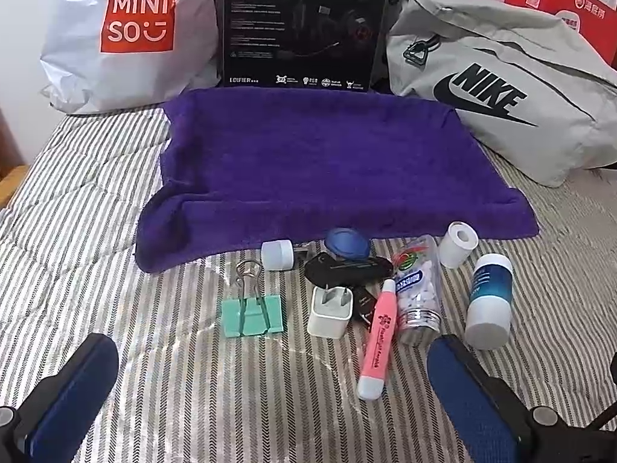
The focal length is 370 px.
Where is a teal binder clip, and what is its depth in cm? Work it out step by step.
Position in the image: (257, 314)
Endpoints: (223, 300), (276, 294)
Size in pixels = √((276 − 223)² + (300 − 294)²) = 53 px
Actual size ≈ 3.6 cm
Depth = focal length × actual size ÷ size in pixels = 370 × 3.6 ÷ 53 = 25.1 cm
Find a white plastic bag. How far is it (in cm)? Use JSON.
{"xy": [133, 22], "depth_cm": 34.5}
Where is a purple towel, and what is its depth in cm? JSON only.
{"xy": [254, 164], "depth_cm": 37.2}
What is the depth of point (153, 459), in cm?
18.5
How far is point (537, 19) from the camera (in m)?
0.335
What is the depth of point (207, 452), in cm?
19.1
